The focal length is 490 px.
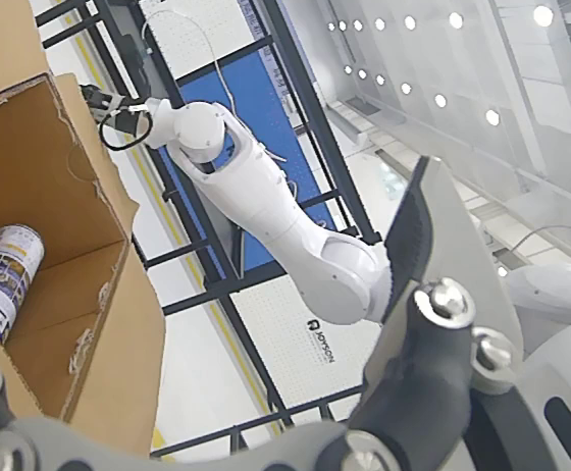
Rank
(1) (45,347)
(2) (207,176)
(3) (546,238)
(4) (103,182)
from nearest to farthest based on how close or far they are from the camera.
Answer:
(1) (45,347) < (4) (103,182) < (2) (207,176) < (3) (546,238)

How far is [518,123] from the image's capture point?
584.9 centimetres

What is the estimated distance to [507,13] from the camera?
5.173 m

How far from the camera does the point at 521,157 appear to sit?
6.294 meters

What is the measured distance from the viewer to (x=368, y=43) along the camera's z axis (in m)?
6.341

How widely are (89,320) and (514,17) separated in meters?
5.798

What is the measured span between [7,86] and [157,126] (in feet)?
0.992

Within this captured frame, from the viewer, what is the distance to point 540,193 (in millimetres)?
6198

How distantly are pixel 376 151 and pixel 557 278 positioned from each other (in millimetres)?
5970

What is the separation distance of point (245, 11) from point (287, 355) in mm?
2429

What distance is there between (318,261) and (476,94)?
6115 millimetres

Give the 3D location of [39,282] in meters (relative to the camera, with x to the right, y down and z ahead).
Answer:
(-0.299, 0.064, 0.572)

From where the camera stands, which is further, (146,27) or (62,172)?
(146,27)

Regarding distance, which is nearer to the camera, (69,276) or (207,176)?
(69,276)

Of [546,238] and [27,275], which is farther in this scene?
[546,238]

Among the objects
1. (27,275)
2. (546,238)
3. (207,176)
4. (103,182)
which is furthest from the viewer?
(546,238)

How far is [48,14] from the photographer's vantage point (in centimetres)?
94.4

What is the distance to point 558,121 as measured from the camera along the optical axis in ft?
18.179

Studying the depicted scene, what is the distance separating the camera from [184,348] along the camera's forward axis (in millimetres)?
2902

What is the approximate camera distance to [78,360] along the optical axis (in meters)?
0.408

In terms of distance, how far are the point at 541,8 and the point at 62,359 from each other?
5712mm

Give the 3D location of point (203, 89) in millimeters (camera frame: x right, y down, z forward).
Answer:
(-525, -958, 3124)

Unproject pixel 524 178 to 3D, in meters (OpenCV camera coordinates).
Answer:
(2.797, -0.694, 6.350)
